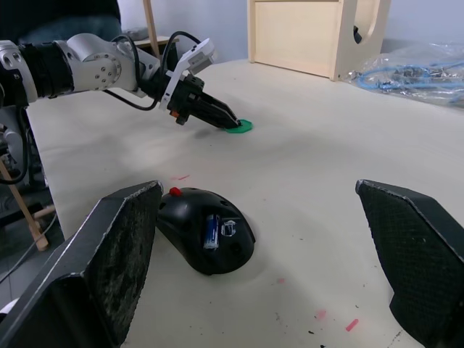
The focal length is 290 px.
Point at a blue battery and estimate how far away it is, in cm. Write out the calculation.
Position in the image: (213, 219)
Endpoints: (211, 249), (213, 215)
Apparent size = sqrt((213 - 211)^2 + (249 - 215)^2) = 34 px
True size ≈ 2.8 cm
Depth = focal length * true size / apparent size = 290 * 2.8 / 34 = 23.9 cm
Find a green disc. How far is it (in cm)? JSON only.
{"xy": [247, 126], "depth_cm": 43.4}
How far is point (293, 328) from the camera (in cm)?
17.5
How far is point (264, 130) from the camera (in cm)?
43.2
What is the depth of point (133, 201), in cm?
7.6
